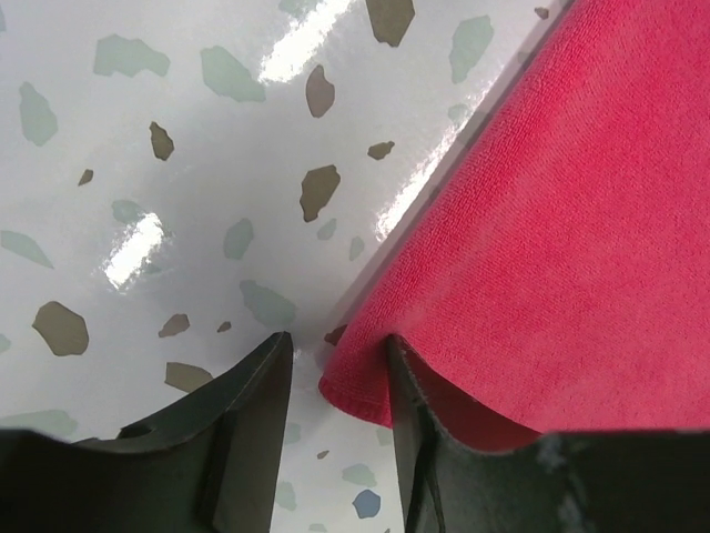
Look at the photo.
**Question:** In gripper-forward terms, how far away is the pink towel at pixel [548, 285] from the tips? Reply in plain English.
**Answer:** To be level with the pink towel, the gripper must still advance 0.021 meters.

**Question:** Looking at the image, how far left or right of the fingertips is the pink towel? Reply in plain English.
**Answer:** The sideways correction needed to align the end effector with the pink towel is 0.077 meters right.

